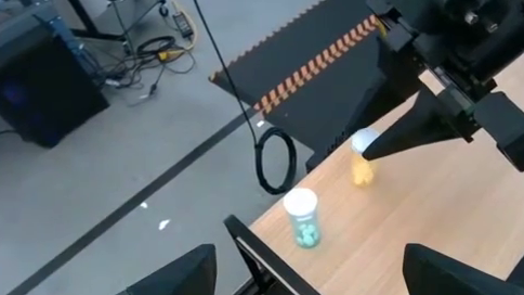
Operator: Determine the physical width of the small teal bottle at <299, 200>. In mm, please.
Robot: 22 mm
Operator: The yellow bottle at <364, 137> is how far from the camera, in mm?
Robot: 291 mm
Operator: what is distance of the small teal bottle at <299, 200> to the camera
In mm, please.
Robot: 274 mm
